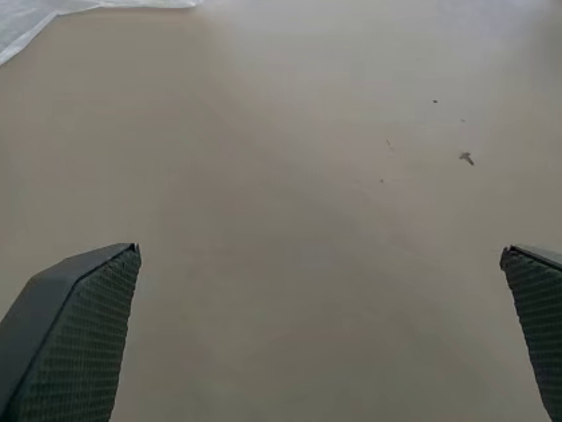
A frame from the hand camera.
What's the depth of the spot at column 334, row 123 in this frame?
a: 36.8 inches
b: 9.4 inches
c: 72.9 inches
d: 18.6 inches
b: 9.4 inches
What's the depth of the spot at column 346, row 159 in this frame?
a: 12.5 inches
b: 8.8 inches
b: 8.8 inches
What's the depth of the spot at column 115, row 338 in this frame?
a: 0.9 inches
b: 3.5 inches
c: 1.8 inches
b: 3.5 inches
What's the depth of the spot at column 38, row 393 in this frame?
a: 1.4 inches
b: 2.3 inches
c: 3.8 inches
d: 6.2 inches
b: 2.3 inches
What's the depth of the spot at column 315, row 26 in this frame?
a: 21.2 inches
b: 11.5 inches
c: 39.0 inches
b: 11.5 inches
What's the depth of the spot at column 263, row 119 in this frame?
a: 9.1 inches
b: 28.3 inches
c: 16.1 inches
a: 9.1 inches
